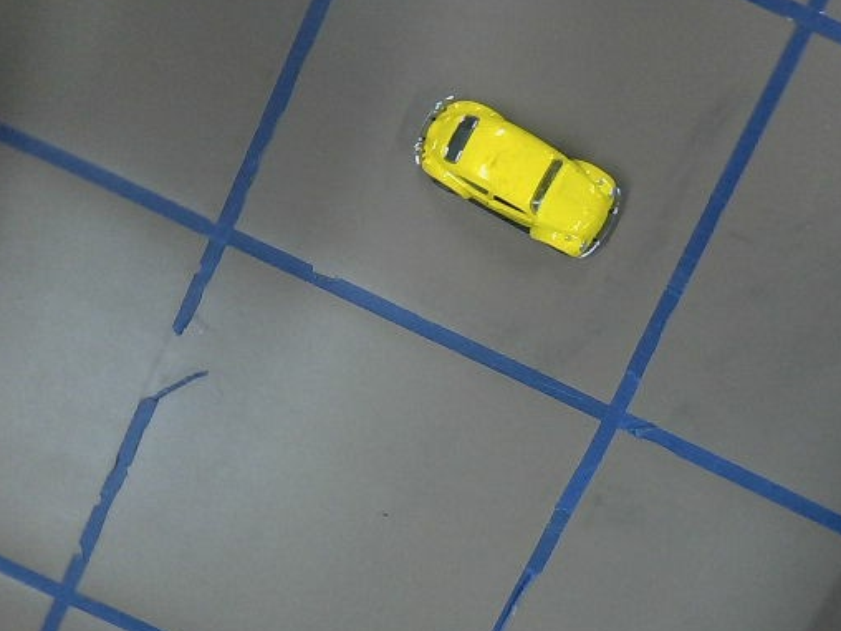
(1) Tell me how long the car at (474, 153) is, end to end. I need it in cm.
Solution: 11.7
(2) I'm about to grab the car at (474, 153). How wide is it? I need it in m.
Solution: 0.045
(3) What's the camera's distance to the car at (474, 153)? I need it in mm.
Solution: 397
